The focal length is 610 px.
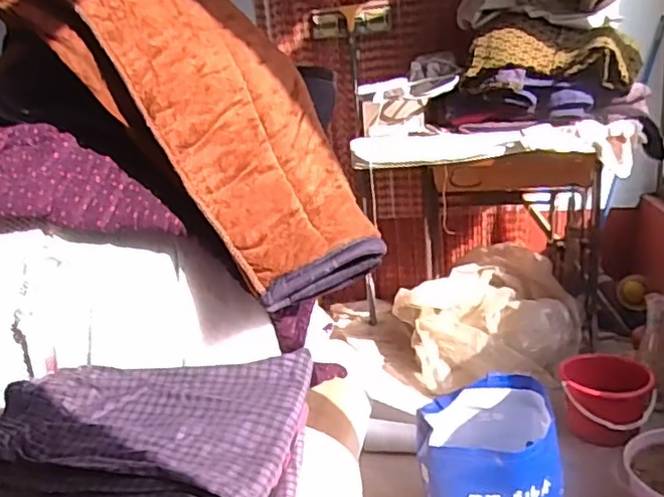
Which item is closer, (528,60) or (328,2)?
(528,60)

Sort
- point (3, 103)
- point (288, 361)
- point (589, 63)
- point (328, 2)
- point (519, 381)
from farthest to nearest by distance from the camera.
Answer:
point (328, 2)
point (589, 63)
point (519, 381)
point (3, 103)
point (288, 361)

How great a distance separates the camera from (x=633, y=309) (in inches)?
89.92

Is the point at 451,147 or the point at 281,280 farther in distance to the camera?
the point at 451,147

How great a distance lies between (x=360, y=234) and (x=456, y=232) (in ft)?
6.806

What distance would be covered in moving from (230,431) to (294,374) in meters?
0.117

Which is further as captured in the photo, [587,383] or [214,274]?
[587,383]

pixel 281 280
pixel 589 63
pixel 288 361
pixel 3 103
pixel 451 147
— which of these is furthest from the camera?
pixel 451 147

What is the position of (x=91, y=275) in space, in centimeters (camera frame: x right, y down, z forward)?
(-30.6, 3.4, 75.9)

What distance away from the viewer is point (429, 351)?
202.4cm

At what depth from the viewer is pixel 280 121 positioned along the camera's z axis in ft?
2.285

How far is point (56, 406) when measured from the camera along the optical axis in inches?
25.41

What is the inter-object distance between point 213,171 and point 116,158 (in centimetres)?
17.4

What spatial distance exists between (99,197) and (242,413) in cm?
32.7

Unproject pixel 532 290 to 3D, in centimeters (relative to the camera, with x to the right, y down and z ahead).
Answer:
(68.7, 14.5, 216.2)

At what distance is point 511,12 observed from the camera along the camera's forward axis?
198.4 centimetres

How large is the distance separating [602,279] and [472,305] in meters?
0.557

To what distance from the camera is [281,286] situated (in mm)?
626

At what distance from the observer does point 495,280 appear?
7.179ft

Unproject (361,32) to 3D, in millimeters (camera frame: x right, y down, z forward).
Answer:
(116, -870, 2529)

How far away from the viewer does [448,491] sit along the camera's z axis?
1.201 m

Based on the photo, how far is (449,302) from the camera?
85.54 inches

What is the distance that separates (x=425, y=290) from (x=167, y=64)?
5.175 feet
